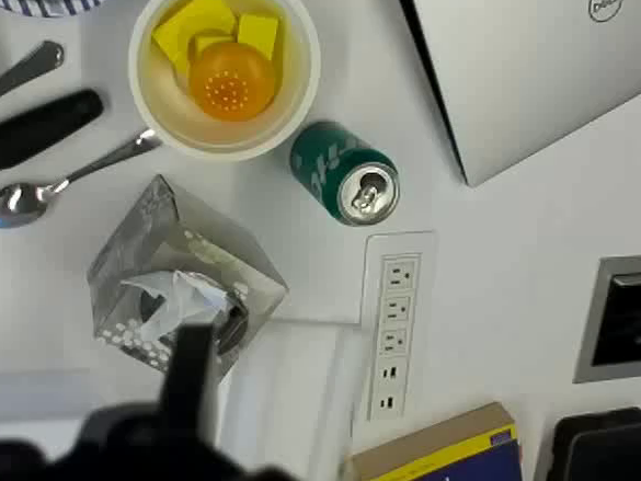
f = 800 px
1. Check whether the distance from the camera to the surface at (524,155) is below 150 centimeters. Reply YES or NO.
YES
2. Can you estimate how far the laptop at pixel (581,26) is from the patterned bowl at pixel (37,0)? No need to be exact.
47 centimeters
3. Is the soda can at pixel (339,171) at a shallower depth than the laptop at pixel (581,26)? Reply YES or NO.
YES
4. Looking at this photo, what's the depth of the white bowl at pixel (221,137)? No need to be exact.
67 centimeters
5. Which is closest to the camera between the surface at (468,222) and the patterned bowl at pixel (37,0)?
the patterned bowl at pixel (37,0)
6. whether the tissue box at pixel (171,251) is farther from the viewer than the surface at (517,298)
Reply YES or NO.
NO
